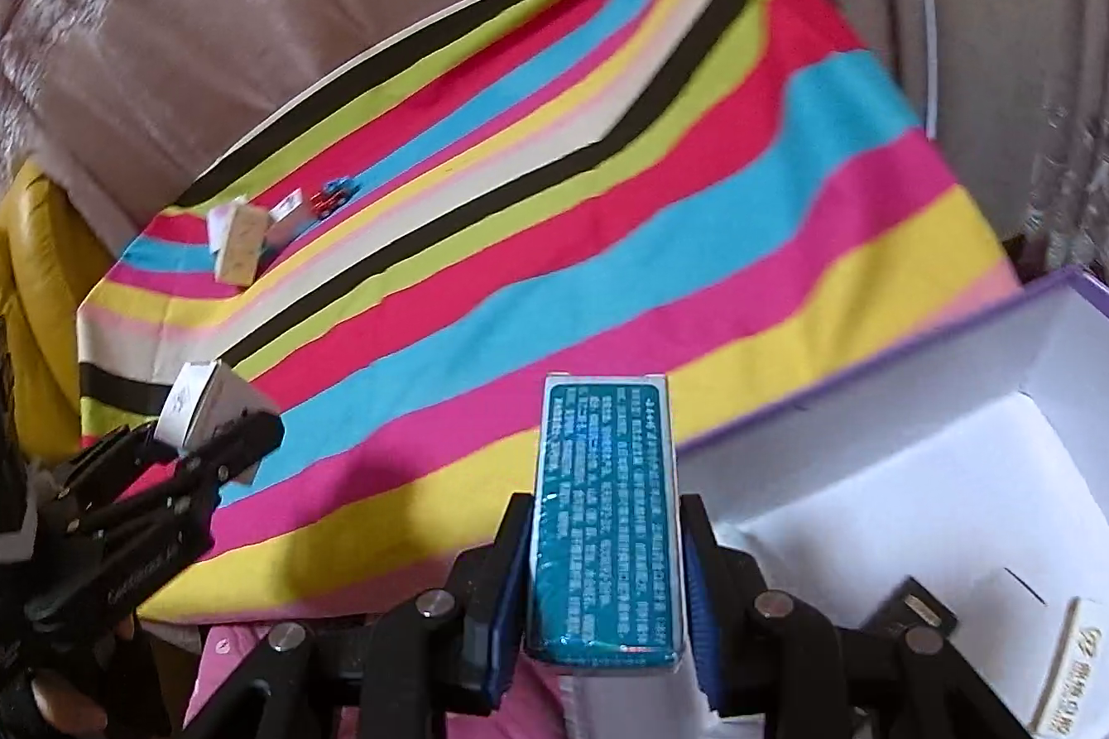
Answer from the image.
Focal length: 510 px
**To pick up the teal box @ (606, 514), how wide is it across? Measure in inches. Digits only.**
1.2

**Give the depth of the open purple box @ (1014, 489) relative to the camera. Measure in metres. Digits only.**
0.223

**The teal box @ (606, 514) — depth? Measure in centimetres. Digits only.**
10.3

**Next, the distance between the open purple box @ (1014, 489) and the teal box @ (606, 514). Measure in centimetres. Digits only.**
27.4

